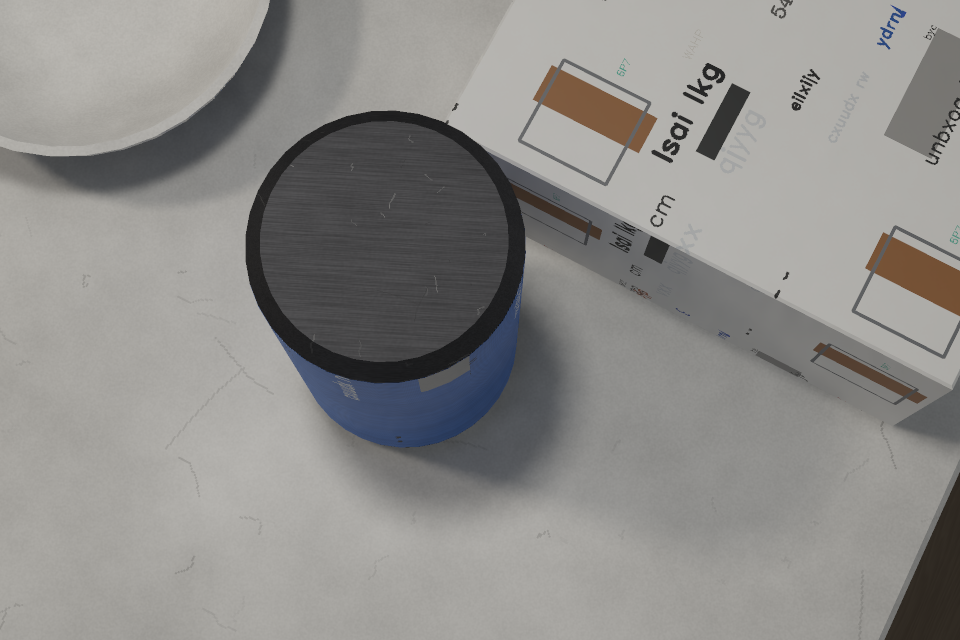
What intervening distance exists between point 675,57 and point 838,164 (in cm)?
5.3

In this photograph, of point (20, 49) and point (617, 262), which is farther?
point (20, 49)

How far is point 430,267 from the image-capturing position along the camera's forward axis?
384 mm

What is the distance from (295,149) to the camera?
1.288 ft

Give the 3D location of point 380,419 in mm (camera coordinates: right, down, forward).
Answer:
(-26, 26, 441)

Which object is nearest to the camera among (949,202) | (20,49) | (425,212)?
(425,212)

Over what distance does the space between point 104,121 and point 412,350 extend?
17.7cm

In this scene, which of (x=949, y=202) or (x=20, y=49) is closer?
(x=949, y=202)

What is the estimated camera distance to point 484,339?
1.261 ft

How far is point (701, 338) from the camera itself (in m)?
0.505

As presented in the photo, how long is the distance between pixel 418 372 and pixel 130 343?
154 millimetres

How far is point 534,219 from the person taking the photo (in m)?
0.488

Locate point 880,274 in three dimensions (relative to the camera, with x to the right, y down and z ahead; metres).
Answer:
(0.106, -0.012, 0.440)

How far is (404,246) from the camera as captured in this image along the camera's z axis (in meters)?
0.385

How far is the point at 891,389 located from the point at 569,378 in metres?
0.096

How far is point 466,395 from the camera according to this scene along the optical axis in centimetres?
43.6

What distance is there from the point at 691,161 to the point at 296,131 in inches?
5.37

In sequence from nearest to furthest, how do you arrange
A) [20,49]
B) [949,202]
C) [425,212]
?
[425,212] → [949,202] → [20,49]

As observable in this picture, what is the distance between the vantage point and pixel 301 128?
0.519 meters

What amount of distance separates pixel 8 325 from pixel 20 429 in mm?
32

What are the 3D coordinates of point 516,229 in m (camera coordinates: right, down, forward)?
(0.009, -0.021, 0.388)

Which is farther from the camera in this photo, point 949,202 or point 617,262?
point 617,262

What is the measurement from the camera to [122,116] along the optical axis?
0.510 m
